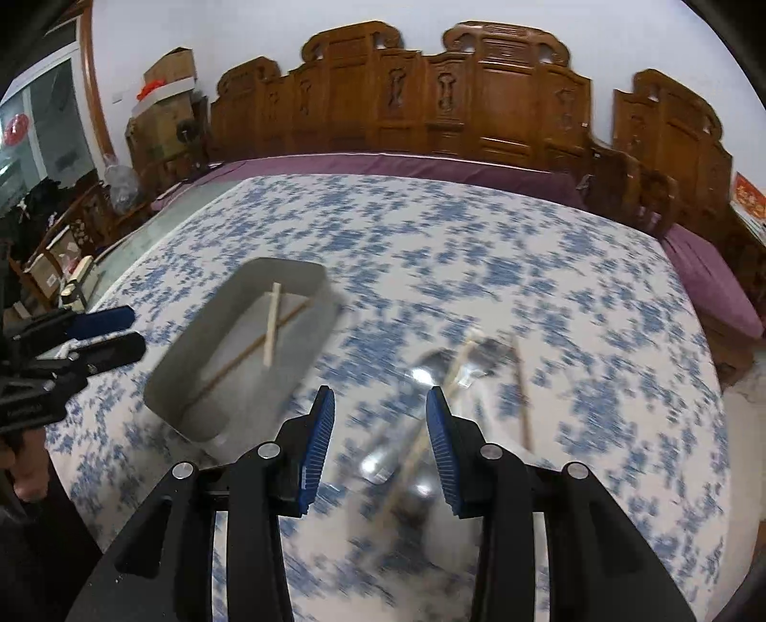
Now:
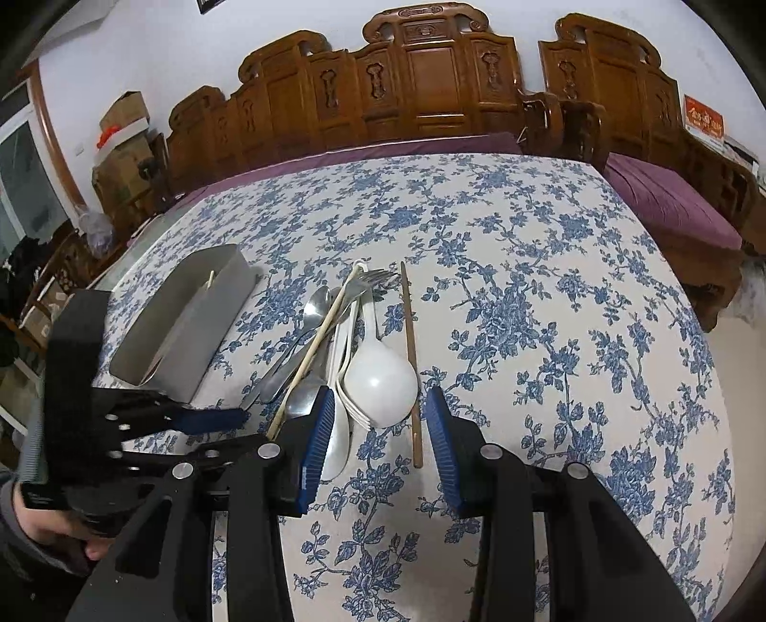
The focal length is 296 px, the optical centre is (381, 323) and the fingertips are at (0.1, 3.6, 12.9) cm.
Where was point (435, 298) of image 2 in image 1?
[543, 382]
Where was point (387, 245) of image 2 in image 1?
[491, 305]
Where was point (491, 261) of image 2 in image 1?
[589, 349]
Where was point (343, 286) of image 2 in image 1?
[458, 352]
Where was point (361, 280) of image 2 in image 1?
[483, 352]
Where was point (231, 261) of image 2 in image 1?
[322, 287]
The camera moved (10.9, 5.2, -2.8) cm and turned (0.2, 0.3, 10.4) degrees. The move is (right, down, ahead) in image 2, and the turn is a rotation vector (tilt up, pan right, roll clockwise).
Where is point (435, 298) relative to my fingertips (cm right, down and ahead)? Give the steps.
Same point in image 1: (543, 382)
Lens distortion: too large to triangulate
Estimated depth ≈ 27.0 cm
Right of the camera = (x − centre x) × depth ÷ focal length = (435 − 381) × 27.0 ÷ 296 = 4.9 cm
Down from the camera = (y − centre y) × depth ÷ focal length = (298 − 323) × 27.0 ÷ 296 = -2.3 cm
From the fingertips = (right, down, depth) − fingertips = (4.9, -2.3, 27.0) − (0.1, 3.6, 12.9) = (4.8, -5.9, 14.1) cm
Would the fingertips close on that exact spot? no
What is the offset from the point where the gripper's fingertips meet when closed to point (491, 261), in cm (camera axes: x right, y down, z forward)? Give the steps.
Same point in image 1: (589, 349)
Lens distortion: too large to triangulate
Estimated depth ≈ 28.8 cm
Right of the camera ≈ 11.5 cm
Down from the camera ≈ -6.4 cm
From the fingertips = (right, down, depth) − fingertips = (11.5, -6.4, 28.8) − (0.1, 3.6, 12.9) = (11.4, -10.0, 15.9) cm
Would the fingertips close on that exact spot? no
